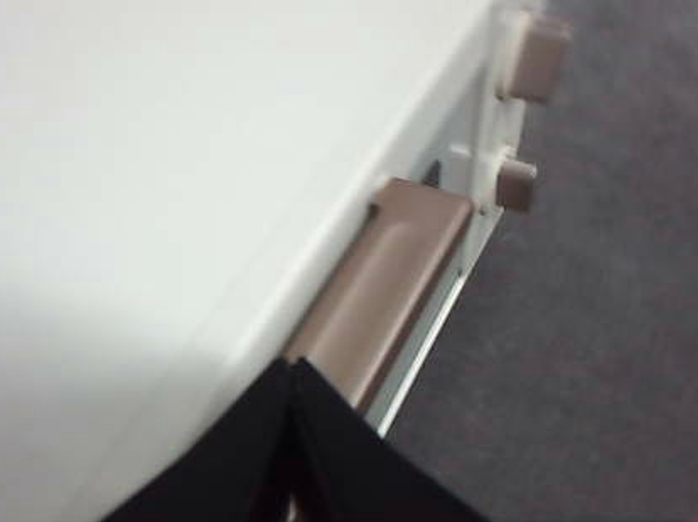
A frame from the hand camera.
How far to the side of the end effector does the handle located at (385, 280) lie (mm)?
right: 24
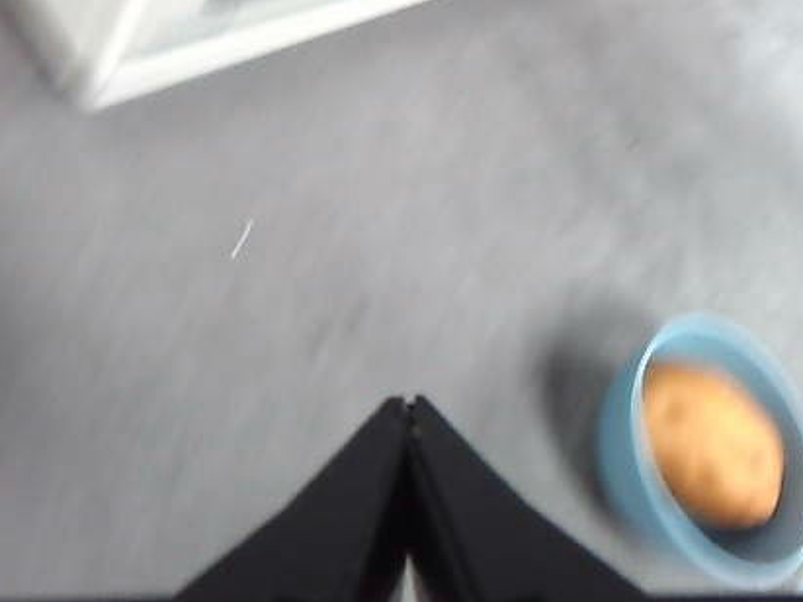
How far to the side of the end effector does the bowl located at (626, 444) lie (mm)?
right: 98
